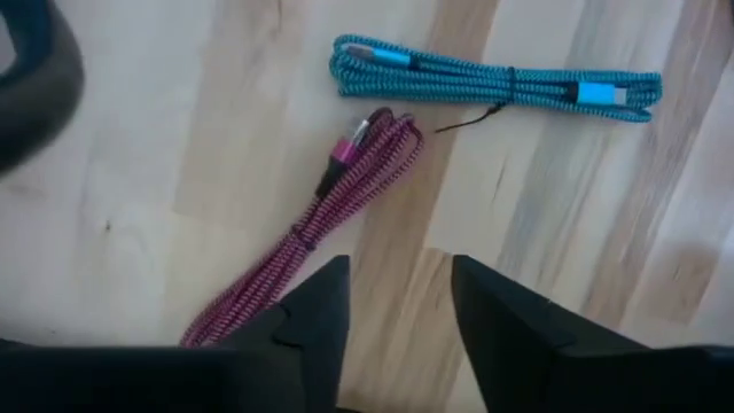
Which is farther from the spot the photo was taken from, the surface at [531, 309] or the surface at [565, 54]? The surface at [565, 54].
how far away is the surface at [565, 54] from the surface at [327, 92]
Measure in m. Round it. 0.12 metres.
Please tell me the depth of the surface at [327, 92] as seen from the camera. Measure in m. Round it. 0.18 metres.
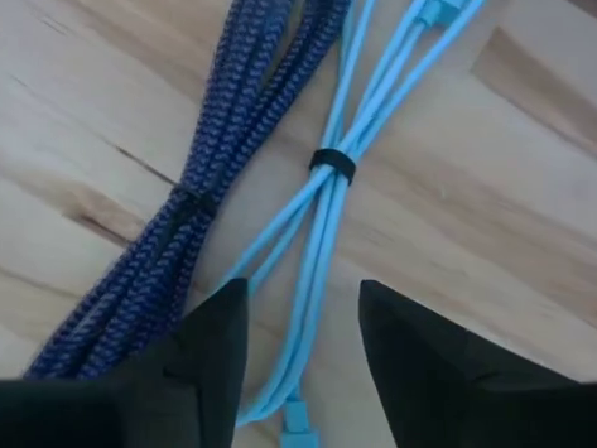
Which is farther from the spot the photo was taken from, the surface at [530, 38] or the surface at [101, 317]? The surface at [530, 38].
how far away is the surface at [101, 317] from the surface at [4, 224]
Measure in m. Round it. 0.04 metres.
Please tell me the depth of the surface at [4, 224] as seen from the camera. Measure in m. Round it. 0.11 metres.
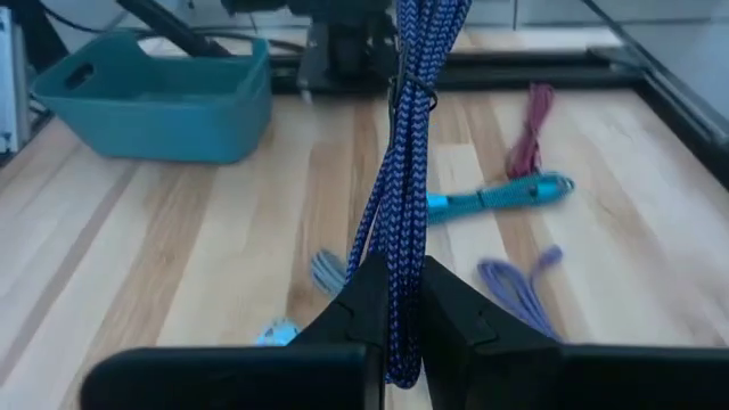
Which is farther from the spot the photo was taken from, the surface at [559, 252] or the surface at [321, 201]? The surface at [321, 201].
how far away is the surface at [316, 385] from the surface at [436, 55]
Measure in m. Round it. 0.09 metres.
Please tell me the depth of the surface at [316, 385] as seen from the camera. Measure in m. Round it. 0.04 metres.
